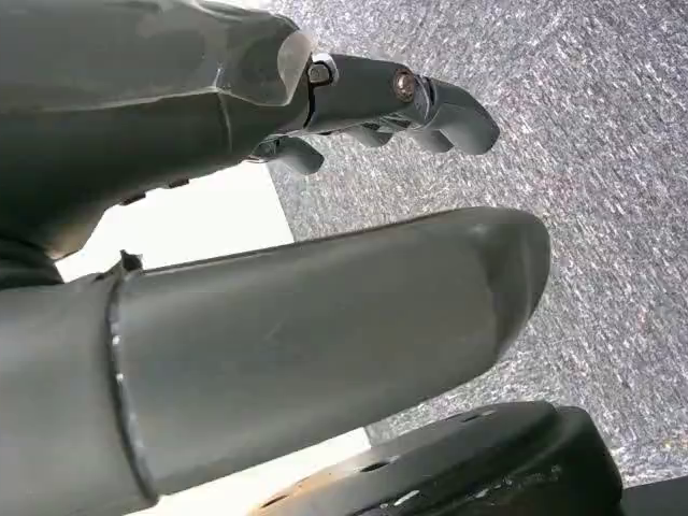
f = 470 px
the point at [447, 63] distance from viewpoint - 717 mm.
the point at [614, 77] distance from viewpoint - 517 mm.
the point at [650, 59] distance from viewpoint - 482 mm.
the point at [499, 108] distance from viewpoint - 657 mm.
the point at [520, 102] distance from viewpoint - 626 mm.
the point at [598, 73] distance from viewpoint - 532 mm.
